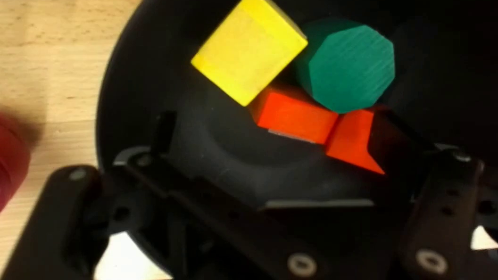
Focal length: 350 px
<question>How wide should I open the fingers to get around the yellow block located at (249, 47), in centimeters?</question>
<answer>Probably around 4.1 cm.</answer>
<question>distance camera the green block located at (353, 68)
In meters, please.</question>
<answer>About 0.150 m from the camera.</answer>
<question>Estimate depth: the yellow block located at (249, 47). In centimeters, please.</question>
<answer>It's roughly 14.4 cm from the lens.</answer>
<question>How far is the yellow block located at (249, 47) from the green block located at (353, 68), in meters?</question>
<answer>Estimated: 0.046 m.</answer>
